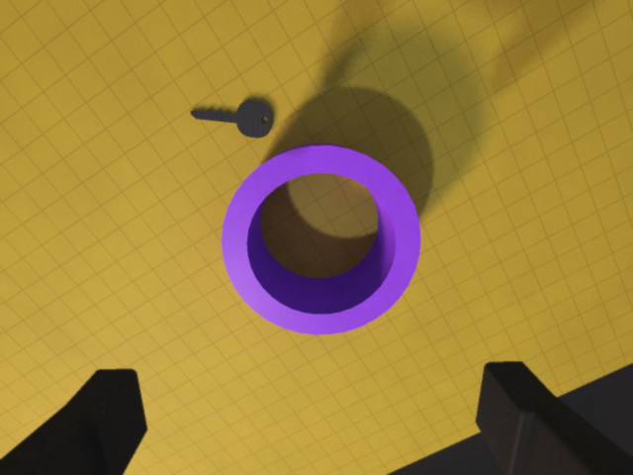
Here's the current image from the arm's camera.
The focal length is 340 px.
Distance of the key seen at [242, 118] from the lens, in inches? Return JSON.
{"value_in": 7.7}

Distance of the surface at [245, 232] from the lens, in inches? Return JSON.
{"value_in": 6.7}

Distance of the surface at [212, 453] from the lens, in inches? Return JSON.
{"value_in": 10.8}

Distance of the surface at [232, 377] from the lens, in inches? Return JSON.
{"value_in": 10.0}

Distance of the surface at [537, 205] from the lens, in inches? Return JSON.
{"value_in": 8.6}

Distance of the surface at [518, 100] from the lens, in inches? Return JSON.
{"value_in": 7.8}

